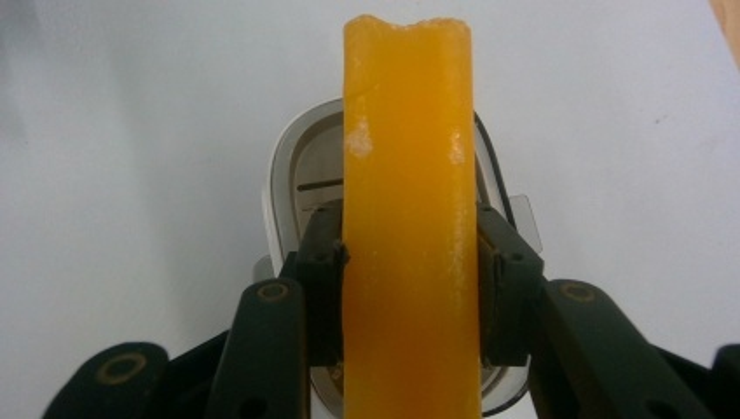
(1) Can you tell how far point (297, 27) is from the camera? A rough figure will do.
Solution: about 20 cm
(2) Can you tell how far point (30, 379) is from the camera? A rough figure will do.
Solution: about 17 cm
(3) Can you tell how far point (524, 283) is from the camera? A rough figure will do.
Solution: about 7 cm
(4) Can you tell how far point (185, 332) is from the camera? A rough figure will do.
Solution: about 18 cm
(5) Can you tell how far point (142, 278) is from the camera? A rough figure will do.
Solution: about 18 cm
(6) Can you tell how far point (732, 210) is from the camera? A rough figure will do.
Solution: about 19 cm
